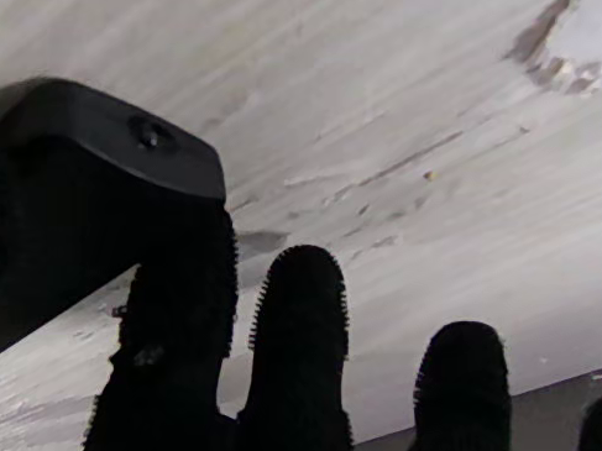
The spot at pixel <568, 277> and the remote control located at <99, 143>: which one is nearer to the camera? remote control located at <99, 143>
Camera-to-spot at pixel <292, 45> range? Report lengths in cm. 10.2
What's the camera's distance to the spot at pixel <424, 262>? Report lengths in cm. 19.5
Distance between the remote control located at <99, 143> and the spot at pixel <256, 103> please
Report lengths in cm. 2.9
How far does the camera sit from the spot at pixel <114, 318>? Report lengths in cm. 17.7
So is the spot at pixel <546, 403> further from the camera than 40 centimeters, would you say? Yep
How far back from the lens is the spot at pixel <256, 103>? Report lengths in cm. 11.2
